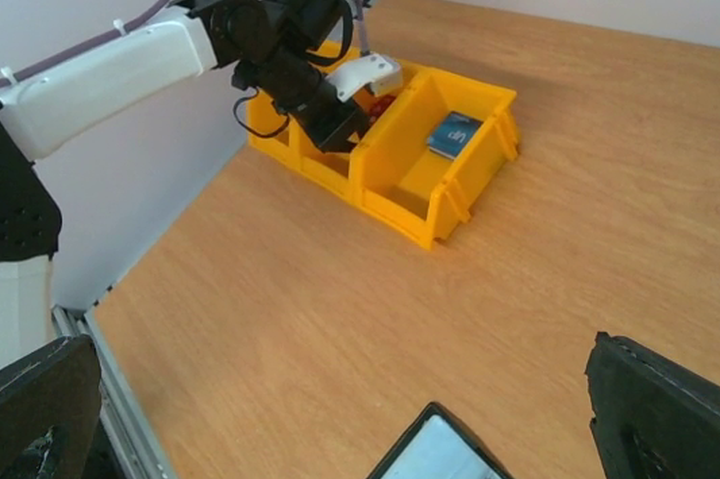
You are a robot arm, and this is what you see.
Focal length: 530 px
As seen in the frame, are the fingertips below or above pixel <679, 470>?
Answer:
above
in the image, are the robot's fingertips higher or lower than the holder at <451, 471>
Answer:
higher
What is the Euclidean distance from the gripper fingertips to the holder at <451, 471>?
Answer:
approx. 16.0 in
